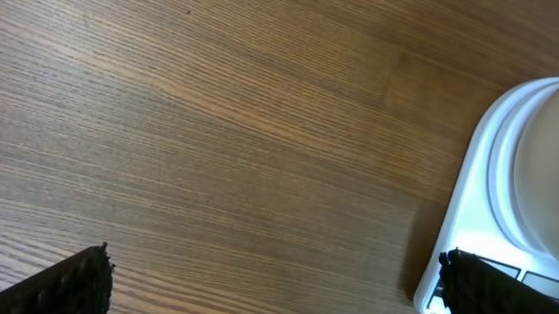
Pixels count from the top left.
To line up with the scale at pixel (484, 229), the gripper must shift right.
Projected onto the approach axis, the distance from the fingertips to the scale at pixel (484, 229) comes to 15cm.
